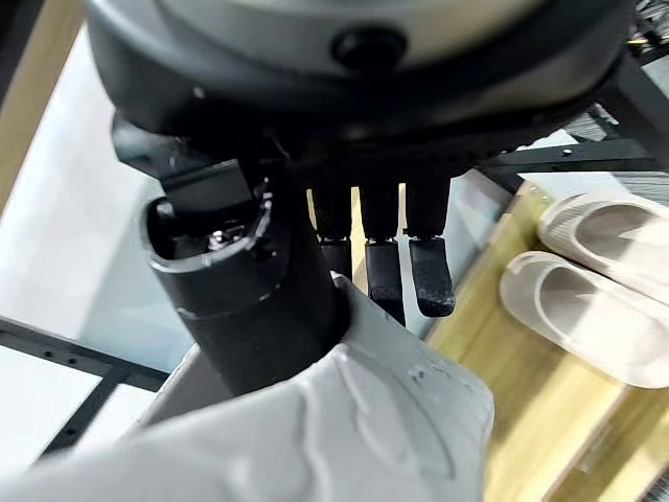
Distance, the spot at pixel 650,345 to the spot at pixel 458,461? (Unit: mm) about 381 mm
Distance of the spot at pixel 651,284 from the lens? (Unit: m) about 0.324 m
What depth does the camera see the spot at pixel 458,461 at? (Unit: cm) about 6.0 cm
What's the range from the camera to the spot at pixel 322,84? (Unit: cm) about 4.5 cm
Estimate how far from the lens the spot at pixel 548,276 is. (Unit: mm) about 401 mm
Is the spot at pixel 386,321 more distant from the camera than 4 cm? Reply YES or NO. YES
